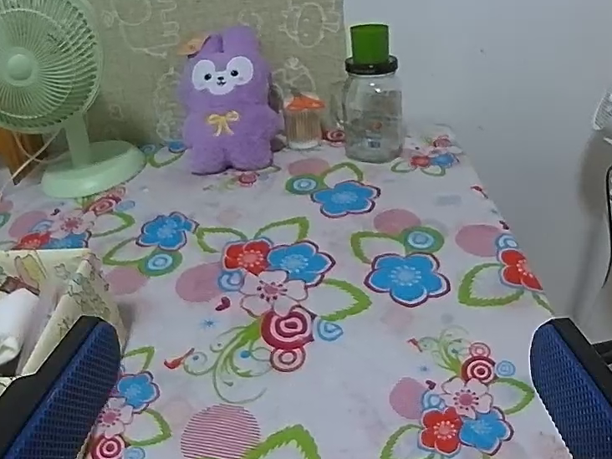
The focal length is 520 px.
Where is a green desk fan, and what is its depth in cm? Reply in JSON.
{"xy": [28, 40], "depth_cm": 55.4}
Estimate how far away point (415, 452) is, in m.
0.309
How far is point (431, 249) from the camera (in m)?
0.524
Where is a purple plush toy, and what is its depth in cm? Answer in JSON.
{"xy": [232, 123], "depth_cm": 70.7}
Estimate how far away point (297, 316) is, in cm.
44.7
